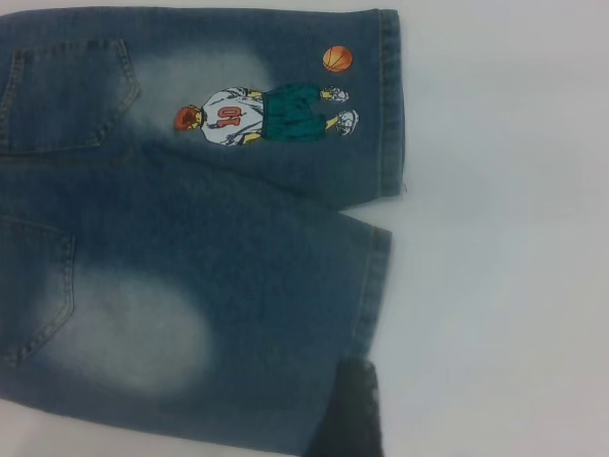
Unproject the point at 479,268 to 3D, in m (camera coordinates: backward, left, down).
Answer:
(-0.495, -0.139, 0.032)

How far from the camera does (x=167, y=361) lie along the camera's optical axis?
50.6 cm

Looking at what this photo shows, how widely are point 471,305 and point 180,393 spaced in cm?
23.8

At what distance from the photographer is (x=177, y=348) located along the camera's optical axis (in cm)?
50.9

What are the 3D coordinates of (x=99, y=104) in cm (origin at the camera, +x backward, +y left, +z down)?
(-60.9, 19.8, -12.1)

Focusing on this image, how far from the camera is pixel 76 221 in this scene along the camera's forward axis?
549mm

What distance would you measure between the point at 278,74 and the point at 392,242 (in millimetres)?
204

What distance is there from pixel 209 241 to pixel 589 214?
310mm

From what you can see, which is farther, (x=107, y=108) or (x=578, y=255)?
(x=107, y=108)

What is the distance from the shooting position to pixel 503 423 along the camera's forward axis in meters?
0.450

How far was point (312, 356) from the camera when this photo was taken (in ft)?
1.603

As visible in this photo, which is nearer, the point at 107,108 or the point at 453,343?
the point at 453,343

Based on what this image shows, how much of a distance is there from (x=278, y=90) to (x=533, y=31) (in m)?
0.238

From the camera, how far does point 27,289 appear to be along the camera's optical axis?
1.790ft

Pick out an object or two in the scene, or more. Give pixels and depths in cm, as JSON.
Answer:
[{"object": "leg", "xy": [191, 309], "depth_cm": 51.9}]

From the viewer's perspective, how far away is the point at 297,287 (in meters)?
0.510

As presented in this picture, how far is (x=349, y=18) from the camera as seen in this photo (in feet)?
1.998
